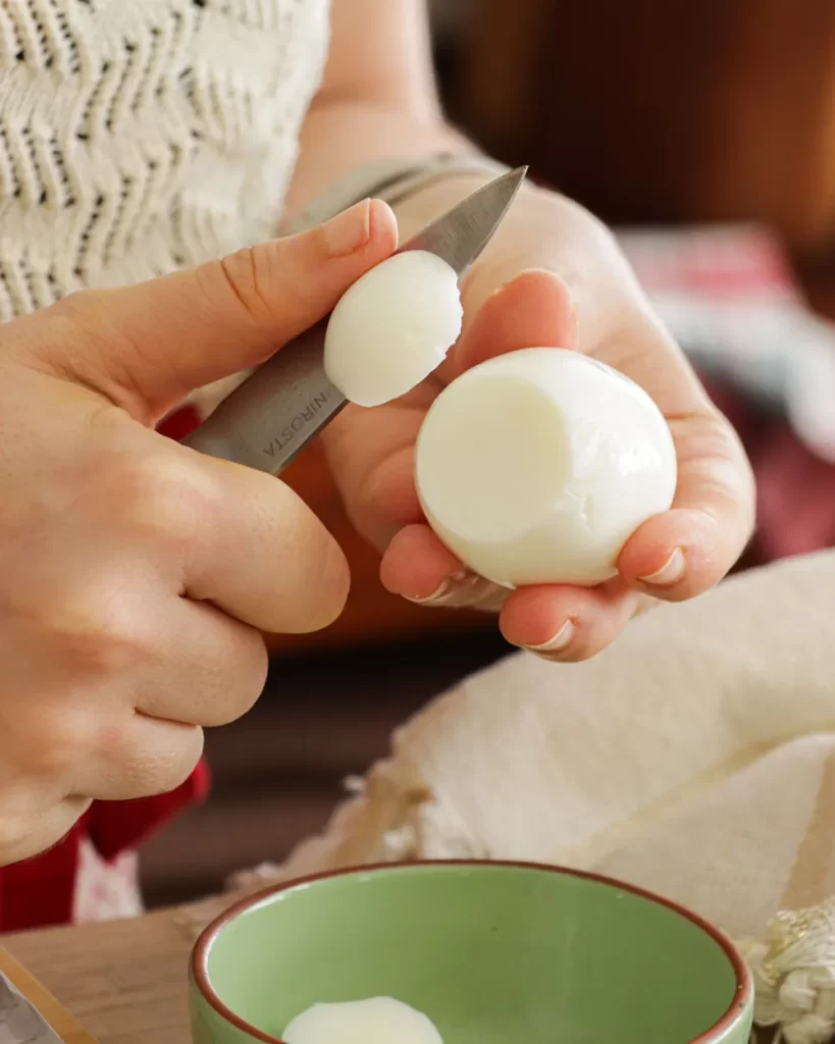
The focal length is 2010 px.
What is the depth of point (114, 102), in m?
0.455
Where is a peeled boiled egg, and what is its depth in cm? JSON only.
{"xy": [542, 467], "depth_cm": 35.9}
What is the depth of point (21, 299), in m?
0.459
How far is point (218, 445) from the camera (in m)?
0.356
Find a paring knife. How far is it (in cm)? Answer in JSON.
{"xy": [299, 364], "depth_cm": 35.4}
